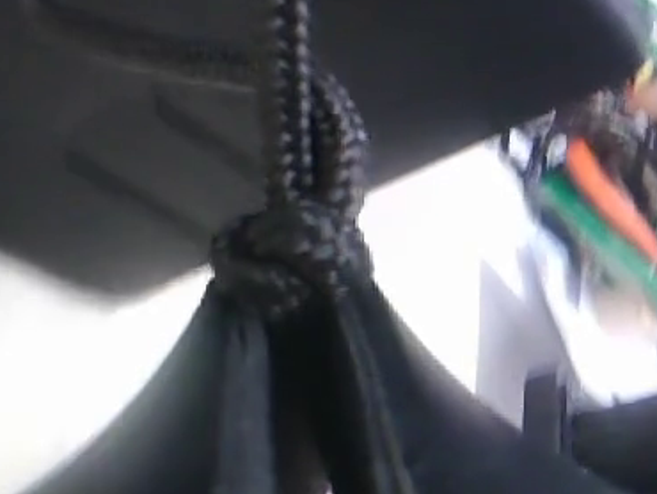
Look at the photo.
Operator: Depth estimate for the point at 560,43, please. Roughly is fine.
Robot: Approximately 22 cm
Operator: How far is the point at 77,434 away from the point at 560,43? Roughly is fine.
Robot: Approximately 20 cm
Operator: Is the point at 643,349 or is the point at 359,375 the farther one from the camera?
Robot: The point at 643,349
